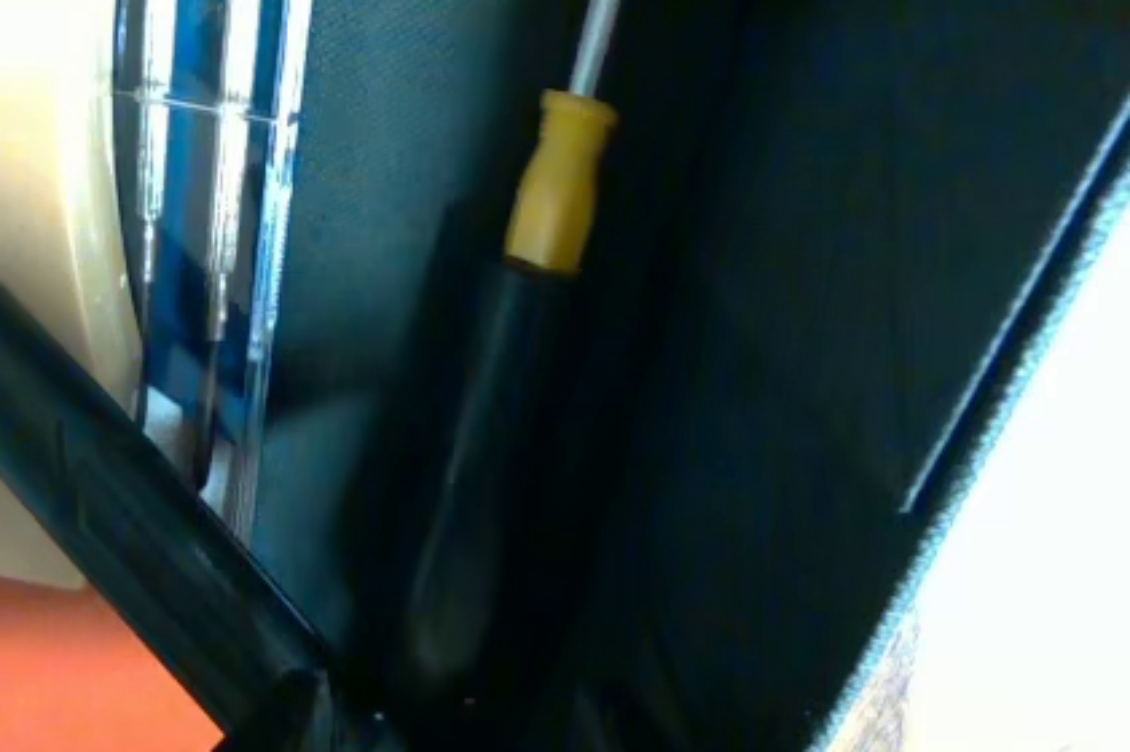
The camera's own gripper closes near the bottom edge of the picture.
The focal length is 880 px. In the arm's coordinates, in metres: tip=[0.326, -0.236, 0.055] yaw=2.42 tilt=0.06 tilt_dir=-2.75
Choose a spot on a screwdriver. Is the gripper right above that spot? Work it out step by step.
Screwdriver: pixel (457, 519)
Spot straight below the gripper: (447, 538)
Error right in the image: about 0.002 m
Error up in the image: about 0.003 m
Image right, in the arm's axes = (cos(yaw), sin(yaw)) = (cos(2.42), sin(2.42)) = (-0.751, 0.661)
Image up, in the arm's axes = (-sin(yaw), cos(yaw)) = (-0.661, -0.751)
Move = error right * image right + error up * image up = 0.002 * (-0.751, 0.661) + 0.003 * (-0.661, -0.751) = (-0.003, -0.001) m
Target = tip + move = (0.326, -0.236) + (-0.003, -0.001) = (0.323, -0.237) m
Length of the move = sqrt((-0.003)^2 + (-0.001)^2) = 0.003 m
Lined up (within 0.02 m)? 0.003 < 0.02, so yes
